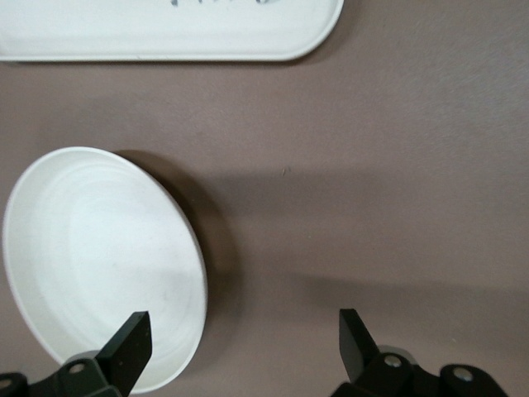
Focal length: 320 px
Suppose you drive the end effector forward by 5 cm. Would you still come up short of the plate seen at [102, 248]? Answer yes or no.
yes
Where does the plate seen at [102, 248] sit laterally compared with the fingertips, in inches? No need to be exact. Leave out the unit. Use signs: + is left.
5
